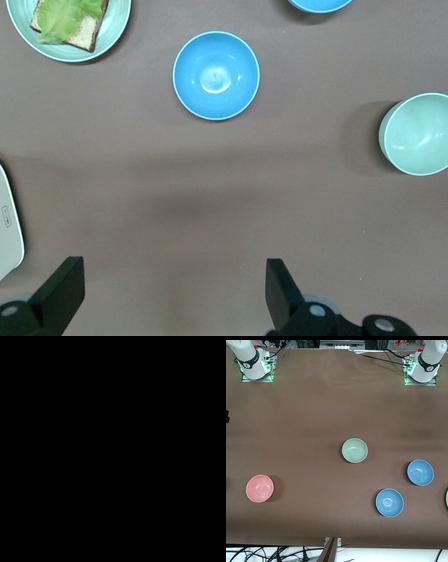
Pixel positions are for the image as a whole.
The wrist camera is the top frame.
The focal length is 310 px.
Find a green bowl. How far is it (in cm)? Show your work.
Location: (416, 134)
Edge pixels: (413, 96), (413, 175)
Apparent size = 175 - 96 = 79 px
Actual size ≈ 12.9 cm
Distance from the camera = focal length × actual size / apparent size = 310 × 12.9 / 79 = 50.6 cm
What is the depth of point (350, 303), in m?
0.596
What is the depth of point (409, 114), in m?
0.519
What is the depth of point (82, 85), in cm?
52.7
